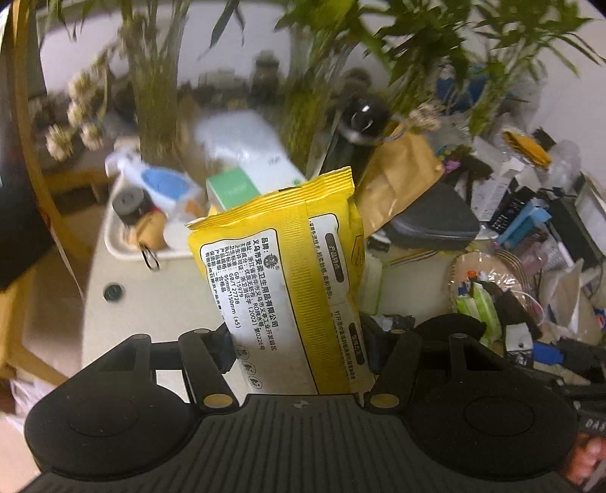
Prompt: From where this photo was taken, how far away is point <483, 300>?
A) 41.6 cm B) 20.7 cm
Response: A

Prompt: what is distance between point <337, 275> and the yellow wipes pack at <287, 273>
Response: 1.8 cm

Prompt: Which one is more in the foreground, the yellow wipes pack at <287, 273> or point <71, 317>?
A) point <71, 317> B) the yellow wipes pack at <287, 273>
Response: B

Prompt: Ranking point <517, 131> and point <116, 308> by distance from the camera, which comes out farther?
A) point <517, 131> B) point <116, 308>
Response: A

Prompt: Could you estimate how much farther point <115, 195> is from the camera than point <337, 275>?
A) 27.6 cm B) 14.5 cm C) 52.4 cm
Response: A

